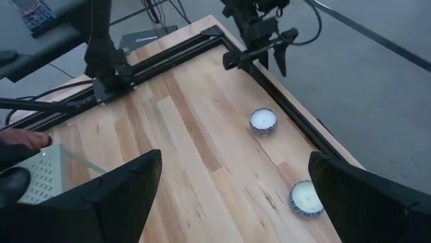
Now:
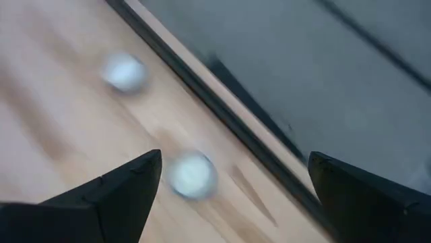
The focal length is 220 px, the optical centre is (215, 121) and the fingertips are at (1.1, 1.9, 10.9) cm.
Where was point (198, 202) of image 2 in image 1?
[308, 221]
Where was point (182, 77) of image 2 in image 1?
[301, 127]
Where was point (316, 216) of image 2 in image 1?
out of view
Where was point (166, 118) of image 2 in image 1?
[288, 155]
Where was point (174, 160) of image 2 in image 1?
[292, 187]
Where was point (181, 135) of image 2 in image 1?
[299, 169]
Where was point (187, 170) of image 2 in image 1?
[304, 194]
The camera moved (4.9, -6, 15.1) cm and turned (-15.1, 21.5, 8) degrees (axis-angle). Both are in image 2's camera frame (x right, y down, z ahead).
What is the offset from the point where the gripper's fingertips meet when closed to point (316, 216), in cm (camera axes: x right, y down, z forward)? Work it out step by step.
Match in image 1: out of view, so can't triangulate
Estimated depth ≈ 30.5 cm
Right of the camera ≈ 14.3 cm
Down from the camera ≈ 13.2 cm
From the fingertips = (right, down, depth) − fingertips = (14.3, 13.2, 30.5) − (1.1, 1.9, 10.9) = (13.2, 11.3, 19.6) cm
Between the fingers? no
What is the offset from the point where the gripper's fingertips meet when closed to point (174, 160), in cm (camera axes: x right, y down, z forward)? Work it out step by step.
Match in image 1: (292, 187)
Lens distortion: small
Without the rotation = (292, 187) rotated by (15.1, -21.5, -8) degrees = (209, 120)
Disparity in y = 120 − 160 = -40 px
Pixels from centre = 120 − 121 = -1 px
Depth = (focal length × move down − pixels from centre × move ahead) ÷ disparity = (220 × (-6) − (-1) × 15.1) ÷ (-40) = (-1320 − (-15.1)) ÷ (-40) = -1304.9 ÷ (-40) = 32.6 cm
Right of the camera = (x − centre x) × depth ÷ focal length = (174 − 215) × 32.6 ÷ 220 = -6.1 cm
Down from the camera = (y − centre y) × depth ÷ focal length = (160 − 121) × 32.6 ÷ 220 = 5.8 cm
From the fingertips = (right, down, depth) − fingertips = (-6.1, 5.8, 32.6) − (1.1, 1.9, 10.9) = (-7.2, 3.9, 21.7) cm
Between the fingers? no
